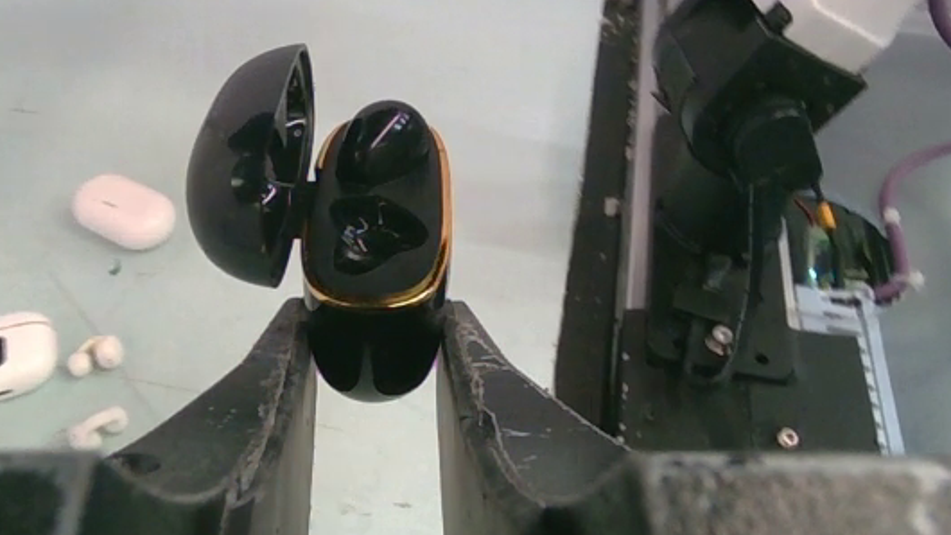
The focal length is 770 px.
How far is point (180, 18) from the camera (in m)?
0.63
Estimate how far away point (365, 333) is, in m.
0.12
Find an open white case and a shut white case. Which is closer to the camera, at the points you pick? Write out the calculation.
Open white case: at (0, 358), depth: about 37.4 cm
Shut white case: at (124, 209), depth: about 44.4 cm
Depths: 37.4 < 44.4
Answer: open white case
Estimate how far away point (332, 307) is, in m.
0.11
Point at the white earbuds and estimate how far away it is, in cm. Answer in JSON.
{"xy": [95, 358], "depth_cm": 39.6}
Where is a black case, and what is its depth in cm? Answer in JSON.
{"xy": [375, 246], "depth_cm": 12.0}
